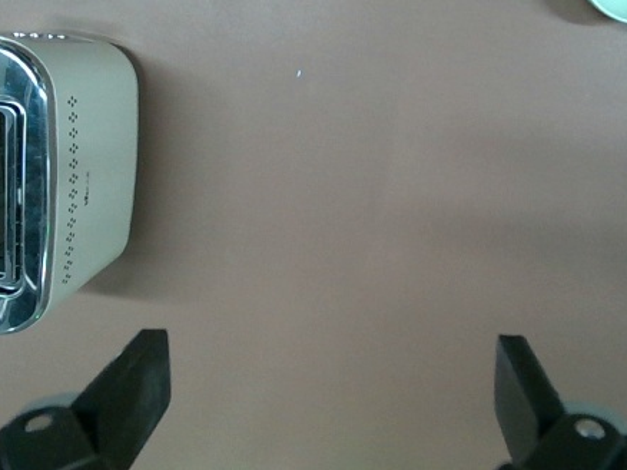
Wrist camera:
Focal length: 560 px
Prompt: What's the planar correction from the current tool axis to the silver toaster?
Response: 25.4 cm left and 7.2 cm up

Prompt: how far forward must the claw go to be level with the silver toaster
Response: 27.3 cm

